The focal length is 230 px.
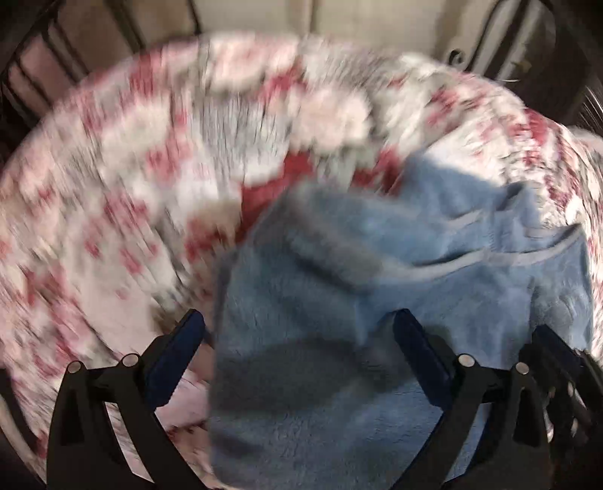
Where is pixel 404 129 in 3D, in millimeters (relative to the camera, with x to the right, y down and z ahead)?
(70, -80, 130)

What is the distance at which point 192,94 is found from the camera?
14.1cm

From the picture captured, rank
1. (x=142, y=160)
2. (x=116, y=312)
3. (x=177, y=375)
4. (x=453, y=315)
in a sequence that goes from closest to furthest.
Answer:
(x=177, y=375), (x=453, y=315), (x=116, y=312), (x=142, y=160)

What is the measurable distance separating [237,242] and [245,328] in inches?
1.91

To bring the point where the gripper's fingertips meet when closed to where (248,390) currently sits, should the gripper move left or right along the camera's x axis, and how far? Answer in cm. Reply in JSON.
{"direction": "left", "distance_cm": 2.2}

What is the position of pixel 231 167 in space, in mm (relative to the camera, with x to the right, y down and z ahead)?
(-42, -51, 136)

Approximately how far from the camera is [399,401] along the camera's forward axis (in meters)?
0.09

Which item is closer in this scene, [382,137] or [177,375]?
[177,375]

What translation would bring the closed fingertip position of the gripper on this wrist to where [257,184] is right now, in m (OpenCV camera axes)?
(-0.025, -0.073, 0.004)

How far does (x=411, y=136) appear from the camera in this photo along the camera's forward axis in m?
0.13

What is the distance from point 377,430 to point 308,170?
0.15 meters

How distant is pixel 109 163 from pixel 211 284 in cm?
14.5

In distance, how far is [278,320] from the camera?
0.328ft

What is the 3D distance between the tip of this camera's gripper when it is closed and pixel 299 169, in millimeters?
82

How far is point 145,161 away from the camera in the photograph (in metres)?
0.14

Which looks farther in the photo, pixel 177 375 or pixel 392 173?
pixel 392 173

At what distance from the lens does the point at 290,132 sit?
5.34 inches

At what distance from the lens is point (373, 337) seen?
9.9 centimetres

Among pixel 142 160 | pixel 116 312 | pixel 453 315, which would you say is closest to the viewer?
pixel 453 315

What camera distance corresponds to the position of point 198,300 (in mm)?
121

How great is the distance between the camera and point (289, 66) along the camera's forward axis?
5.66 inches

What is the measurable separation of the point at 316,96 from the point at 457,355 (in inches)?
6.65

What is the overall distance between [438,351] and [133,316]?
16.5 cm

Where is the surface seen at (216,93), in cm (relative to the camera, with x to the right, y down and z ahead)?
(-6.3, -11.8, 14.1)

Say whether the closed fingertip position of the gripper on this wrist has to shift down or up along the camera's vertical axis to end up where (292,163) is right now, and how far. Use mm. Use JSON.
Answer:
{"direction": "up", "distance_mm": 86}

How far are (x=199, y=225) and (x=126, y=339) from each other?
0.304 feet
